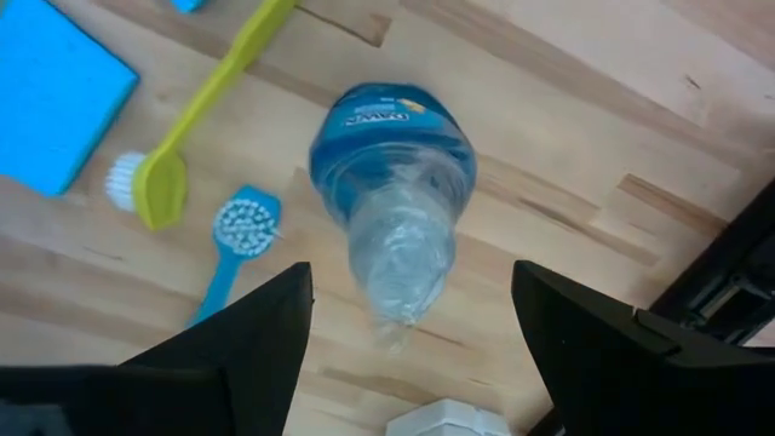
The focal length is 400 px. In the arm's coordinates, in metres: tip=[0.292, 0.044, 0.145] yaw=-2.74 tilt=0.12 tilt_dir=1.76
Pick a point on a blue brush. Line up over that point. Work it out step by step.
Blue brush: at (246, 222)
Going straight down, the gripper lands at: (416, 208)
Offset right in the picture ≈ -0.101 m
Offset up in the picture ≈ -0.051 m
Picture right, in the arm's axes = (cos(yaw), sin(yaw)) = (cos(-2.74), sin(-2.74)) = (-0.920, -0.391)
Picture up, in the arm's axes = (-sin(yaw), cos(yaw)) = (0.391, -0.920)
Move = offset right × picture right + offset up × picture up = -0.101 × (-0.920, -0.391) + (-0.051) × (0.391, -0.920) = (0.073, 0.086) m
Target = tip + move = (0.292, 0.044) + (0.073, 0.086) = (0.365, 0.130) m
Length of the move = √(0.073² + 0.086²) = 0.113 m
Lined up before the move (within 0.02 m)? 0.113 ≥ 0.02, so no
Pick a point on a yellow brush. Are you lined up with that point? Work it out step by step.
Yellow brush: at (147, 177)
Going straight down, the gripper lands at: (416, 208)
Offset right in the picture ≈ -0.148 m
Offset up in the picture ≈ -0.016 m (measured parallel to the ground, though from here the point appears above the landing spot)
Picture right, in the arm's axes = (cos(yaw), sin(yaw)) = (cos(-2.74), sin(-2.74)) = (-0.920, -0.391)
Picture up, in the arm's axes = (-sin(yaw), cos(yaw)) = (0.391, -0.920)
Move = offset right × picture right + offset up × picture up = -0.148 × (-0.920, -0.391) + (-0.016) × (0.391, -0.920) = (0.130, 0.073) m
Target = tip + move = (0.292, 0.044) + (0.130, 0.073) = (0.422, 0.117) m
Length of the move = √(0.130² + 0.073²) = 0.149 m
Lined up (within 0.02 m)? 0.149 ≥ 0.02, so no
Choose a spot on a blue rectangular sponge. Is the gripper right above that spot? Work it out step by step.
Blue rectangular sponge: at (68, 84)
Going straight down, the gripper lands at: (416, 208)
Offset right in the picture ≈ -0.190 m
Offset up in the picture ≈ 0.031 m
Picture right, in the arm's axes = (cos(yaw), sin(yaw)) = (cos(-2.74), sin(-2.74)) = (-0.920, -0.391)
Picture up, in the arm's axes = (-sin(yaw), cos(yaw)) = (0.391, -0.920)
Move = offset right × picture right + offset up × picture up = -0.190 × (-0.920, -0.391) + 0.031 × (0.391, -0.920) = (0.187, 0.046) m
Target = tip + move = (0.292, 0.044) + (0.187, 0.046) = (0.479, 0.090) m
Length of the move = √(0.187² + 0.046²) = 0.193 m
Lined up (within 0.02 m)? 0.193 ≥ 0.02, so no
